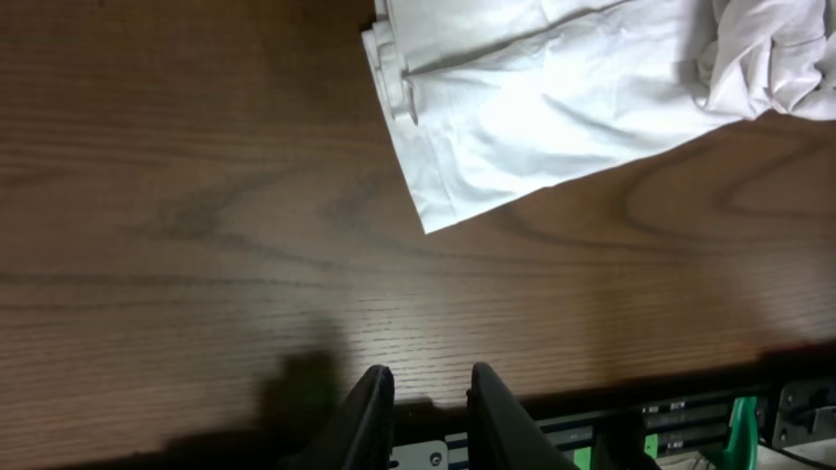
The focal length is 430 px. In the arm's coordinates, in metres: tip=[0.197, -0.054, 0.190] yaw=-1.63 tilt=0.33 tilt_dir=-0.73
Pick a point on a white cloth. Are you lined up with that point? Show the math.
White cloth: at (541, 90)
Going straight down, the gripper lands at: (358, 226)
Error right in the picture ≈ 0.116 m
Error up in the picture ≈ 0.090 m
Picture right, in the arm's axes = (cos(yaw), sin(yaw)) = (cos(-1.63), sin(-1.63)) = (-0.059, -0.998)
Picture up, in the arm's axes = (-sin(yaw), cos(yaw)) = (0.998, -0.059)
Move = error right · picture right + error up · picture up = 0.116 · (-0.059, -0.998) + 0.090 · (0.998, -0.059) = (0.083, -0.121) m
Target = tip + move = (0.197, -0.054) + (0.083, -0.121) = (0.280, -0.175) m
Distance to move = √(0.083² + (-0.121)²) = 0.147 m
Lined up (within 0.02 m)? 0.147 ≥ 0.02, so no
